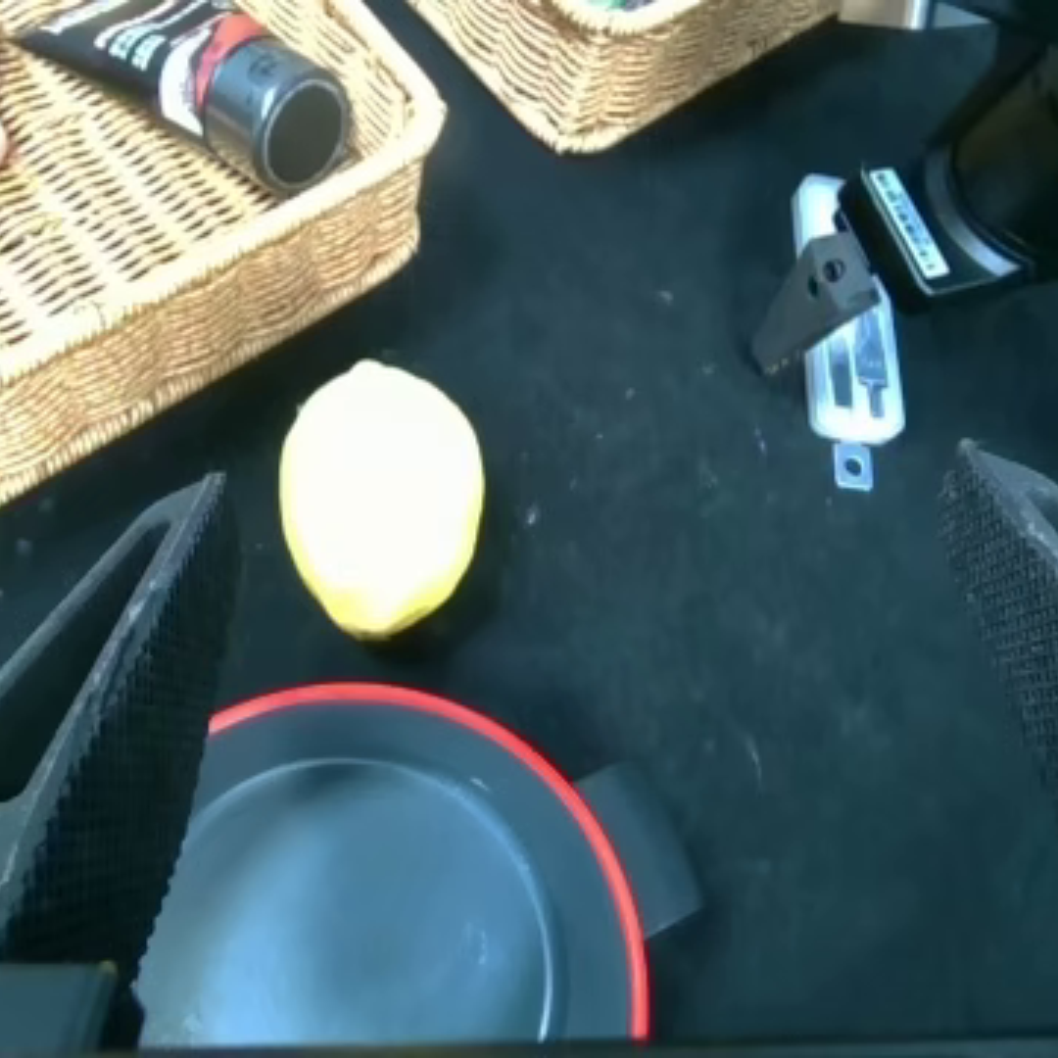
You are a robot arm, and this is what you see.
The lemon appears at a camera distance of 0.284 m.
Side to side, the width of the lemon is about 0.061 m.
